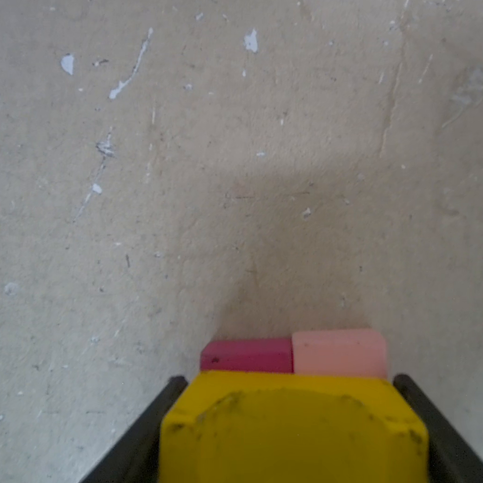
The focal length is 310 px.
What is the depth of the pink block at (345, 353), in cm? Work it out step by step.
Real span ≈ 2.9 cm
Edges: (293, 353), (386, 353)
Span in pixels = 386 − 293 = 93 px
Depth = focal length × real span / span in pixels = 310 × 2.9 / 93 = 9.7 cm
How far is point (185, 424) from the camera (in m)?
0.067
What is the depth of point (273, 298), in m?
0.113
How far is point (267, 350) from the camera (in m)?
0.099
